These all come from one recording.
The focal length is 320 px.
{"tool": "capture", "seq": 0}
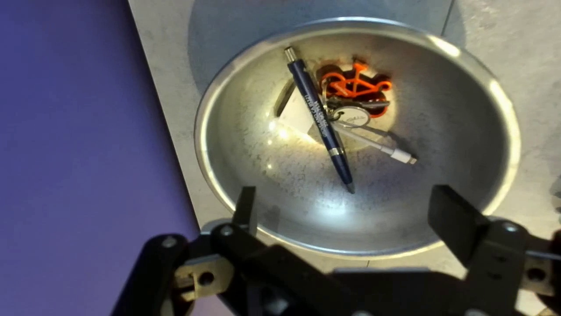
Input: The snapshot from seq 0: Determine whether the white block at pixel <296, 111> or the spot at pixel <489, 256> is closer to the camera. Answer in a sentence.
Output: The nearer one is the spot at pixel <489, 256>.
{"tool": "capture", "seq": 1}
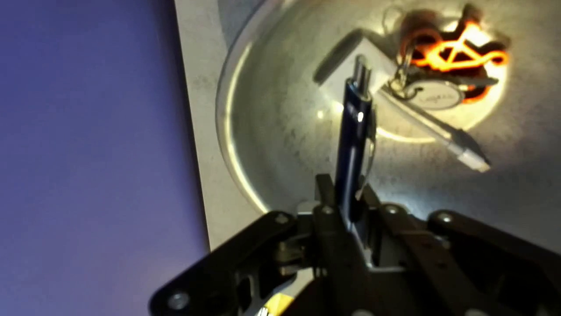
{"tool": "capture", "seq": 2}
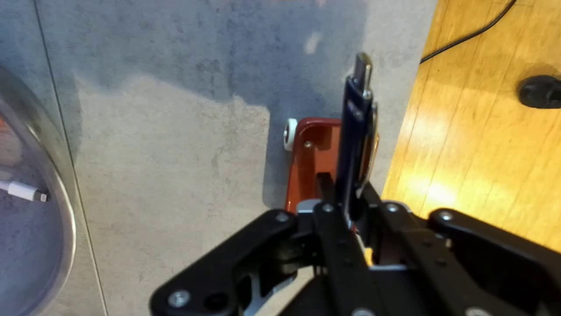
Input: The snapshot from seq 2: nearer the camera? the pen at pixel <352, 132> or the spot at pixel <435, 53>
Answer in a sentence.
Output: The pen at pixel <352, 132> is nearer.
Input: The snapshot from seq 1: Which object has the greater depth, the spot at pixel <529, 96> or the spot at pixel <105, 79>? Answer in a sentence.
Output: The spot at pixel <105, 79> is the farther one.
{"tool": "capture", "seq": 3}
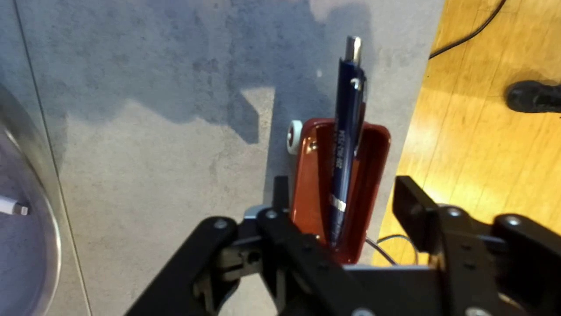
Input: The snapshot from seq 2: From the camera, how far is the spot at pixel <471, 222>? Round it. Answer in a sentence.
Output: The depth is 12 cm.
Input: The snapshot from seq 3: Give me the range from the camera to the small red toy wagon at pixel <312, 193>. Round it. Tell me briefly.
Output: 20 cm, roughly.
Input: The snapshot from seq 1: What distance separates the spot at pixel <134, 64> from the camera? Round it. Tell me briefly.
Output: Somewhere near 21 cm.
